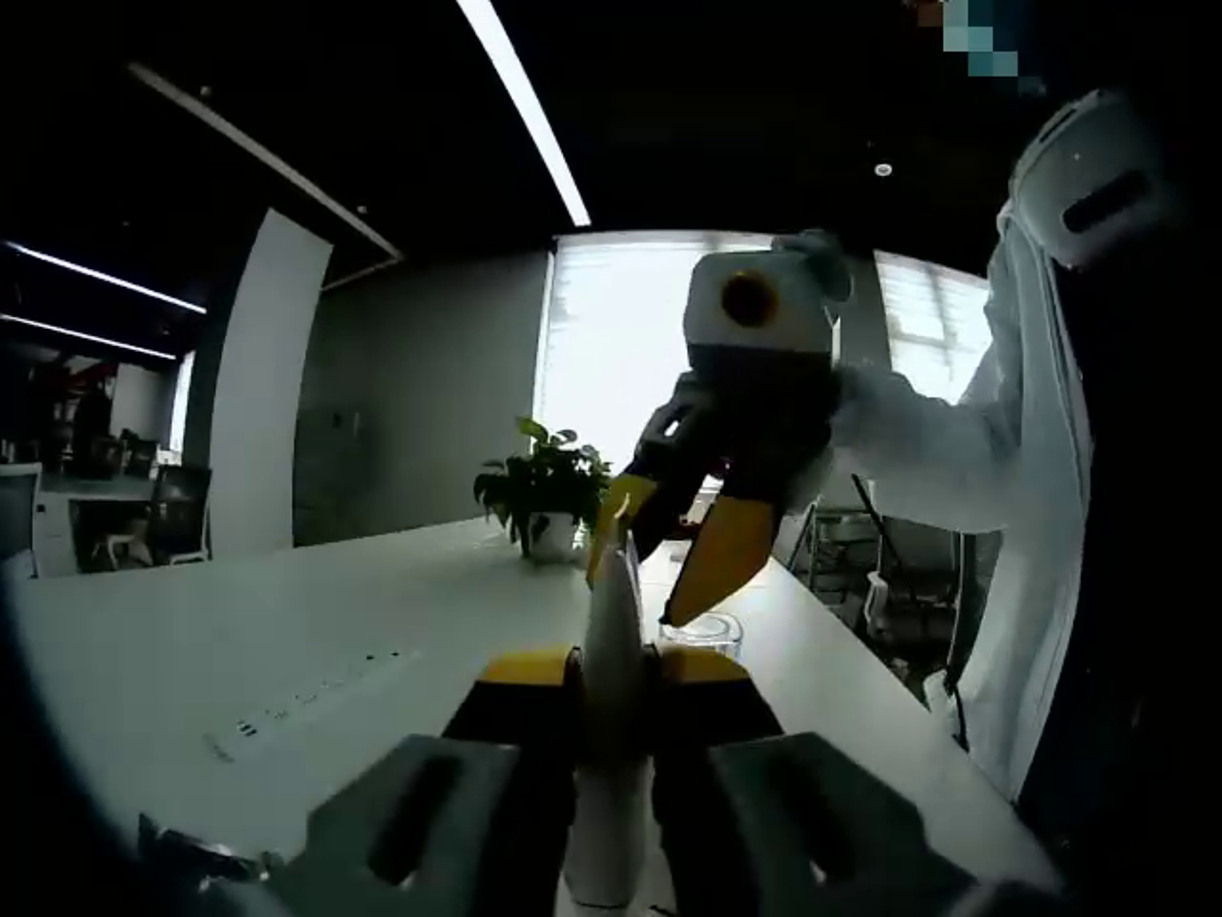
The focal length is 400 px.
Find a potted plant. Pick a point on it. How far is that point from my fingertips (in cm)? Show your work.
Where the fingertips would meet: at (609, 612), depth ≈ 12.4 cm
Potted plant: at (545, 488), depth ≈ 96.2 cm
Ahead = object depth - fingertip depth = 96.2 - 12.4 = 83.8 cm
Right of the fingertips ≈ -17.2 cm
Down from the fingertips ≈ 2.2 cm
Total distance = √(ahead² + right² + down²) = √(83.8² + (-17.2)² + 2.2²) = 85.6 cm
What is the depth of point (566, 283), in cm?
271.1
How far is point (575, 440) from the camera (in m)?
1.126
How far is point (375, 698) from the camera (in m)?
0.286
